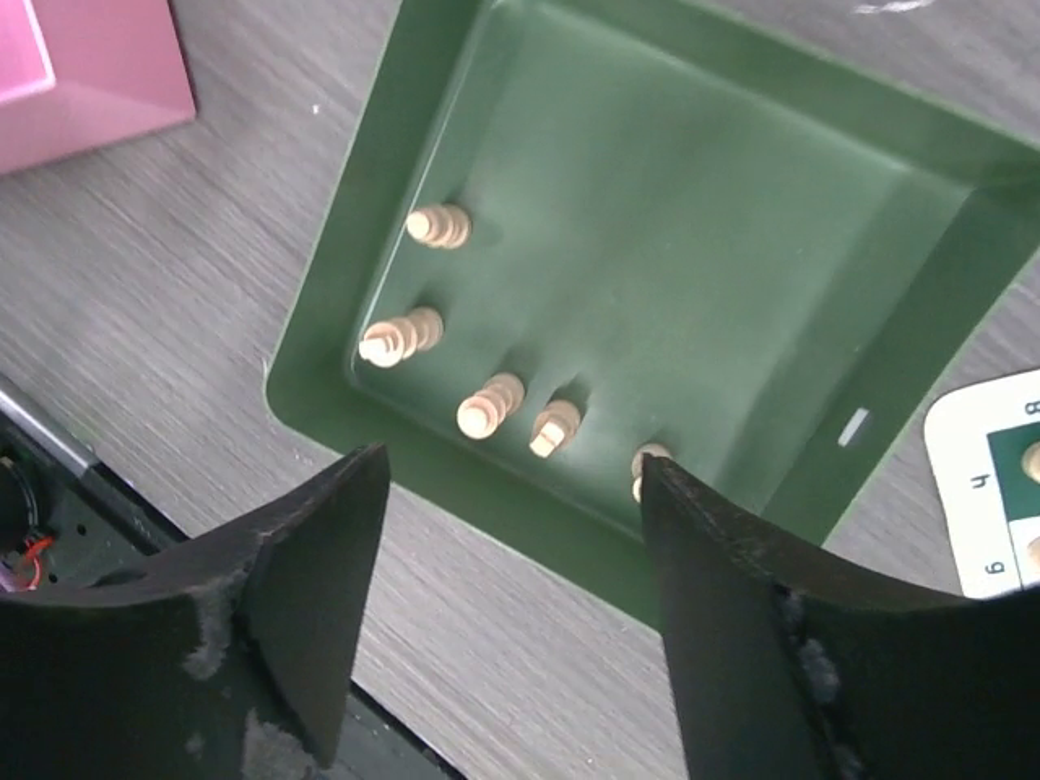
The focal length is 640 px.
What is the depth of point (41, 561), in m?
0.344
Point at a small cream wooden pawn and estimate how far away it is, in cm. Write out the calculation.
Pixel: (395, 340)
Opposite edges: (392, 319), (409, 356)
Span in the image = sqrt((409 - 392)^2 + (356 - 319)^2) = 41 px
True span: about 1.5 cm
Depth = focal length * true span / span in the image = 640 * 1.5 / 41 = 23.4 cm
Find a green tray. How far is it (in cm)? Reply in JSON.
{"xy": [738, 244], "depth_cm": 24.1}
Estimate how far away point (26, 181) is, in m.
0.302
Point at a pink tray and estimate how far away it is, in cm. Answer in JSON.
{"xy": [91, 69], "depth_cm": 22.2}
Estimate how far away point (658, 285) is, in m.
0.250
